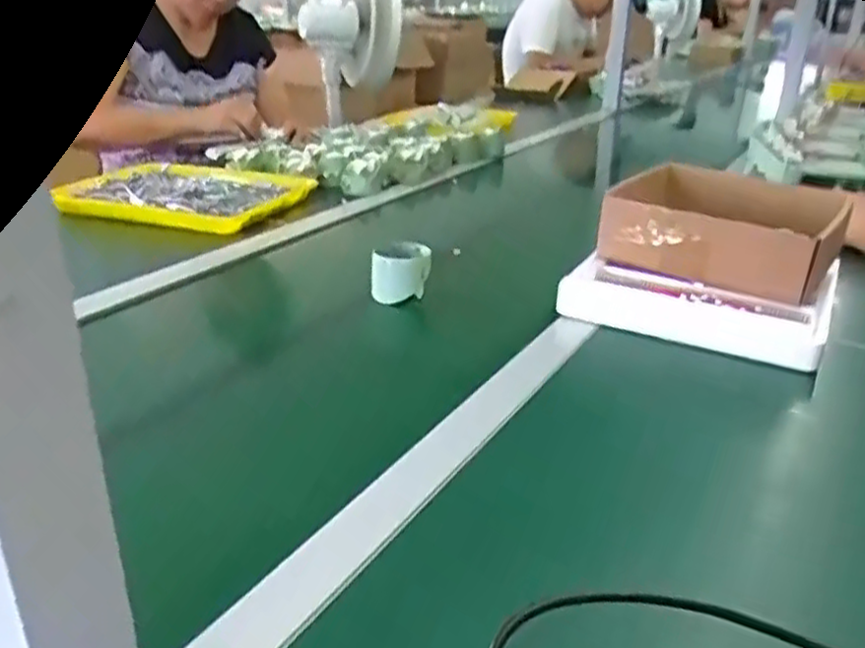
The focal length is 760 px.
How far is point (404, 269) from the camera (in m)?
0.822
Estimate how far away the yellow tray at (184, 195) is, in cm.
117.5
